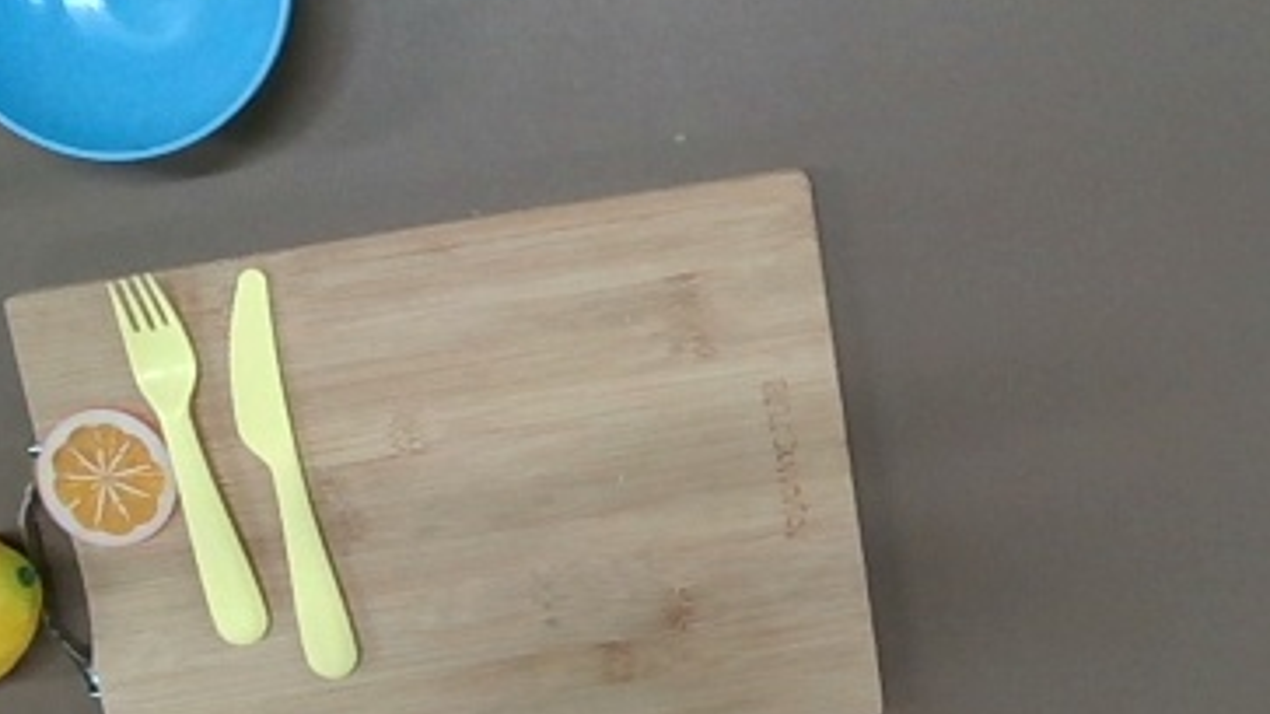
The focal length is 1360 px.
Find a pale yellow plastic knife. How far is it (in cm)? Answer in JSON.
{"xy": [253, 355], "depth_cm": 54.8}
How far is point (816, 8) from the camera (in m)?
0.549
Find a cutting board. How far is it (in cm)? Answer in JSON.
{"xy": [572, 439], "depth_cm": 56.0}
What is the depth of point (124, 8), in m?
0.529
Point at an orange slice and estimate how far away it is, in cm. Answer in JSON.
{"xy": [99, 467], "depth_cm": 55.2}
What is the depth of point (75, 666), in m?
0.582
